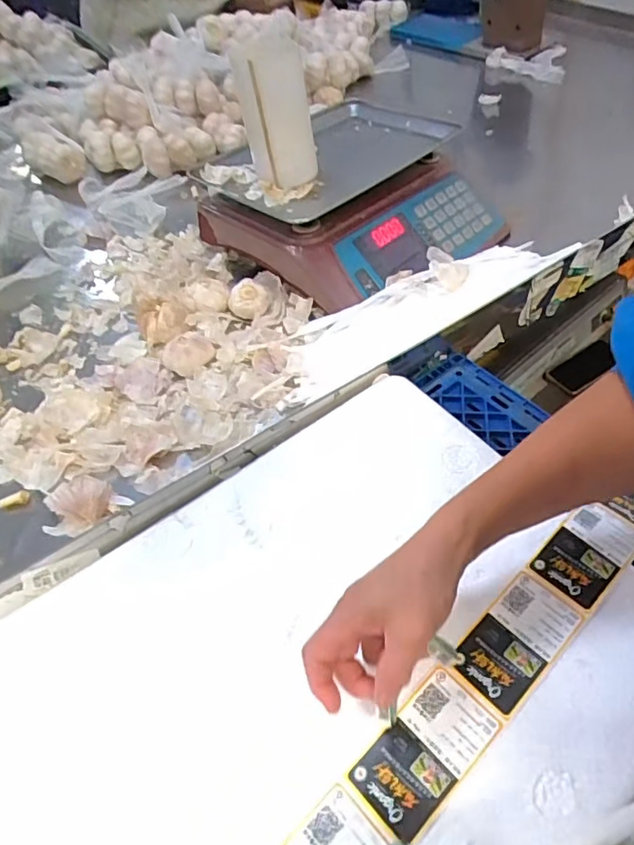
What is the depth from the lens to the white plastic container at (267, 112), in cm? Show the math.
Edges: (260, 34), (292, 189)
Real span across the view ≈ 19.6 cm
Apparent span = √((292 - 260)² + (189 - 34)²) = 158 px
Focal length ≈ 560 px
Distance from the camera = focal length × real span / apparent span = 560 × 19.6 / 158 = 69.5 cm
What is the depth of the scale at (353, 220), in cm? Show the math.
Edges: (201, 235), (458, 129)
Real span across the view ≈ 38.1 cm
Apparent span = √((458 - 201)² + (235 - 129)²) = 278 px
Distance from the camera = focal length × real span / apparent span = 560 × 38.1 / 278 = 76.7 cm
